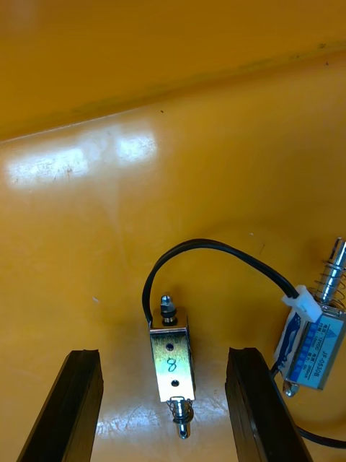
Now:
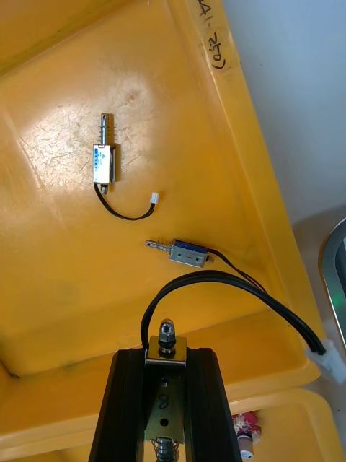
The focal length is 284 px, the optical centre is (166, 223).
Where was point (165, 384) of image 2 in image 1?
moved
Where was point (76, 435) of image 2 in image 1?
out of view
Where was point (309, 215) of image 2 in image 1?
out of view
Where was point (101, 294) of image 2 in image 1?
out of view
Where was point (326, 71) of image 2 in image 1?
out of view
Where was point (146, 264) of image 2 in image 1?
out of view
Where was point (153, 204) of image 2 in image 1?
out of view
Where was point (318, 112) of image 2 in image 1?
out of view
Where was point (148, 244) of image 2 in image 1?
out of view
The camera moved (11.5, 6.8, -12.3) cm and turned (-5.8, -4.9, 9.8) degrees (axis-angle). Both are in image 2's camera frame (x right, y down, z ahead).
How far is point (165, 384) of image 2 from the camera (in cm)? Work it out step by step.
Match in image 1: it moved, so can't triangulate
Depth ≈ 9.4 cm
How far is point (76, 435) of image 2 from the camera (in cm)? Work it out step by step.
Match in image 1: out of view, so can't triangulate
Depth ≈ 24.5 cm
